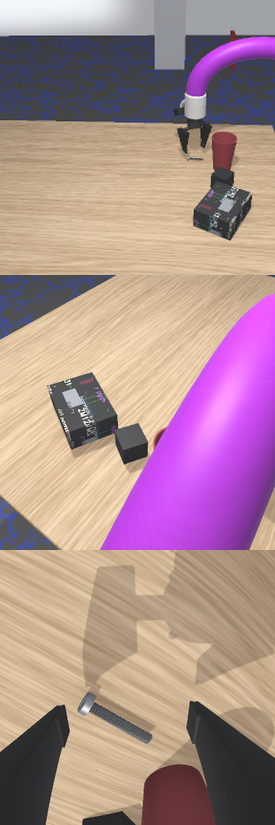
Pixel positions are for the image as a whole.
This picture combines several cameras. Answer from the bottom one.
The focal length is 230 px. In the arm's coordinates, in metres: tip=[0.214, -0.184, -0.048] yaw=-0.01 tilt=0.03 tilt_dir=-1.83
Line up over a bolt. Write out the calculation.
Bolt: pixel (112, 718)
Spot straight below the gripper: (127, 690)
Gap right in the image ≈ -0.010 m
Gap up in the image ≈ -0.015 m
Image right, in the arm's axes = (cos(yaw), sin(yaw)) = (cos(-0.01), sin(-0.01)) = (1.000, -0.010)
Image up, in the arm's axes = (-sin(yaw), cos(yaw)) = (0.010, 1.000)
Move = gap right × image right + gap up × image up = -0.010 × (1.000, -0.010) + (-0.015) × (0.010, 1.000) = (-0.010, -0.015) m
Goal = tip + move = (0.214, -0.184) + (-0.010, -0.015) = (0.204, -0.199) m
Distance to move = √((-0.010)² + (-0.015)²) = 0.018 m
Lined up before moving (within 0.02 m)? 0.018 < 0.02, so yes
